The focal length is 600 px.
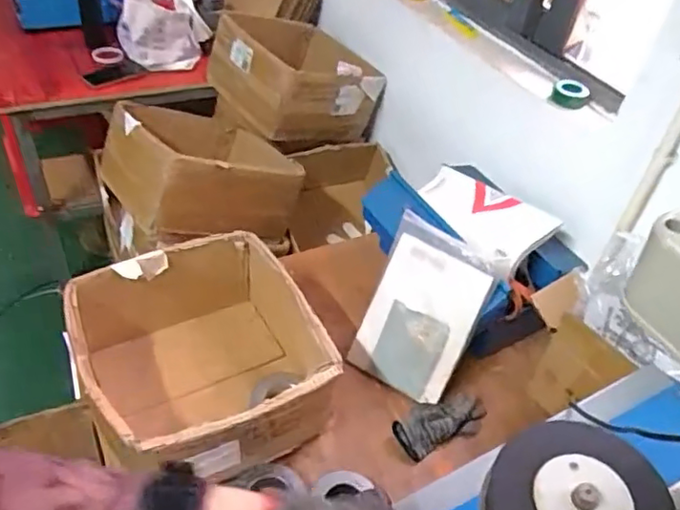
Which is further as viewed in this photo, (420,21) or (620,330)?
(420,21)

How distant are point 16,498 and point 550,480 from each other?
0.36 m

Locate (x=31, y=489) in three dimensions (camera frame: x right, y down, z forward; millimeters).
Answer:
(-170, 129, 333)

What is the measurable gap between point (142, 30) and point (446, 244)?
1.12 m

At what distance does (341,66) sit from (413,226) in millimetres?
533

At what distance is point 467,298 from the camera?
96.3cm

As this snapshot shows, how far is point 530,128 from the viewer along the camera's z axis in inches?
54.27

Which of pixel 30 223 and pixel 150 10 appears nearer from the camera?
pixel 150 10

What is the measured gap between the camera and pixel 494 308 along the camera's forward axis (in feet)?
3.23

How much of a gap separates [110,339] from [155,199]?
27.0 cm

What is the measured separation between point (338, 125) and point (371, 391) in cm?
73.8

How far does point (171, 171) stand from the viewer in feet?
3.58

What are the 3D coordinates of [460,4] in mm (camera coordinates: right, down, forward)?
(278, -576, 1386)

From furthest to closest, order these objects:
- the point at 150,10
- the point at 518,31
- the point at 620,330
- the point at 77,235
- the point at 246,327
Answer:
the point at 77,235, the point at 150,10, the point at 518,31, the point at 246,327, the point at 620,330

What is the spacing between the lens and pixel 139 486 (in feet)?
1.14

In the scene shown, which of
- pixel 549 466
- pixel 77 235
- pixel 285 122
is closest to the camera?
pixel 549 466

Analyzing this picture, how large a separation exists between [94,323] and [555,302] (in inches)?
28.80

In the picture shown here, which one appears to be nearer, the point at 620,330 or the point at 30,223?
the point at 620,330

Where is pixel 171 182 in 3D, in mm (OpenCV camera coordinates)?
(-307, -131, 1098)

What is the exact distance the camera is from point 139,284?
95.3 cm

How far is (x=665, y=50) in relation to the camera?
85.6 cm

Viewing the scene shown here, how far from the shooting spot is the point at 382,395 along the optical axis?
102.3cm

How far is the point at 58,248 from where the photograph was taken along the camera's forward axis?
2109 mm
